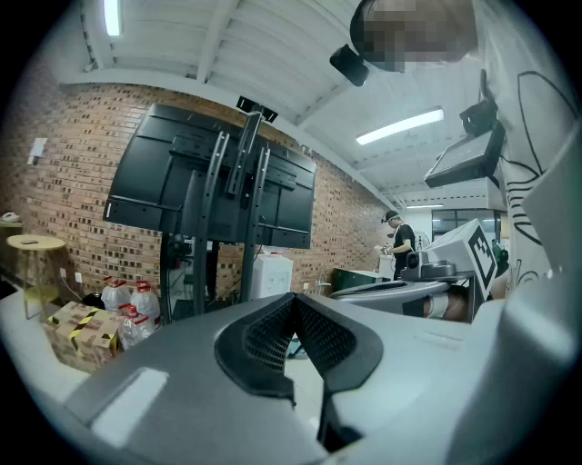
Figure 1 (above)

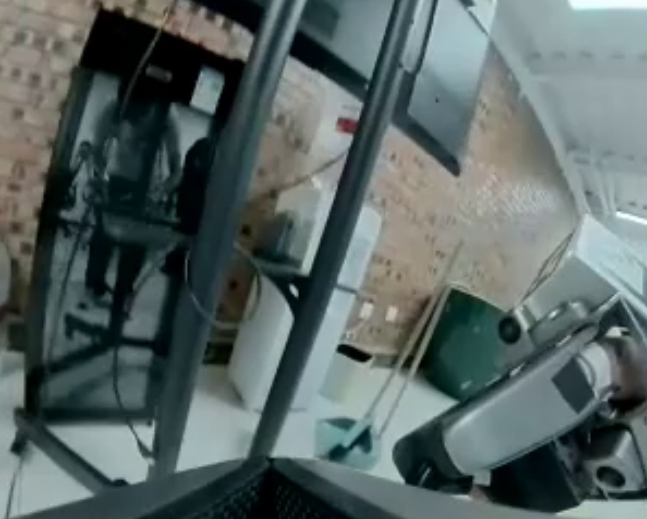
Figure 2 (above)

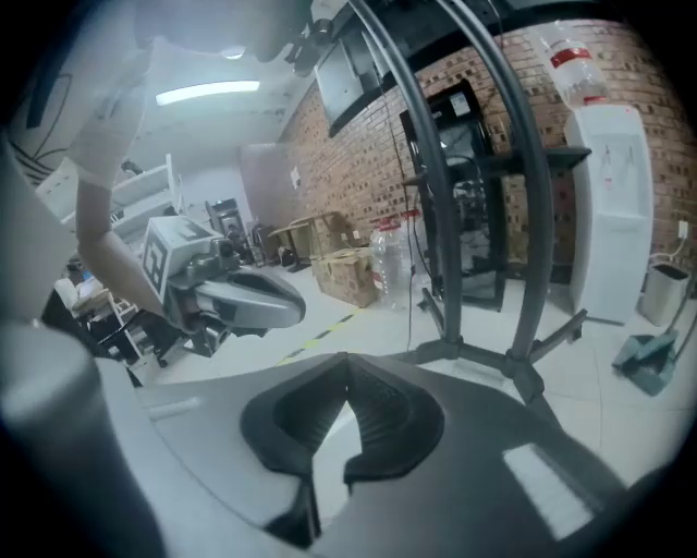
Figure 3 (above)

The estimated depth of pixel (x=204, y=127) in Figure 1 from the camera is 55.9 cm.
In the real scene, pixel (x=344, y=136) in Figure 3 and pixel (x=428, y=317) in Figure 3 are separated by 172.9 cm, point to point.
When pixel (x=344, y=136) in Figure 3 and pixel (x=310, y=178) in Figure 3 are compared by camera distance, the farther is pixel (x=310, y=178) in Figure 3.
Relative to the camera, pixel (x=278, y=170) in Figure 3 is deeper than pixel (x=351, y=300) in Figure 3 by 166.9 cm.
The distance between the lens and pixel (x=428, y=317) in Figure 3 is 73.9 cm.
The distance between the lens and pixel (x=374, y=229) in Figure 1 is 310.7 cm.
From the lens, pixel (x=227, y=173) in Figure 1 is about 61.0 cm away.
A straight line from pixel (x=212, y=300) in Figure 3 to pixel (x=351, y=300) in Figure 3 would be 94.7 cm long.
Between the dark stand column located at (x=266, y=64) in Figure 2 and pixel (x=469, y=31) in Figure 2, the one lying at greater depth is pixel (x=469, y=31) in Figure 2.
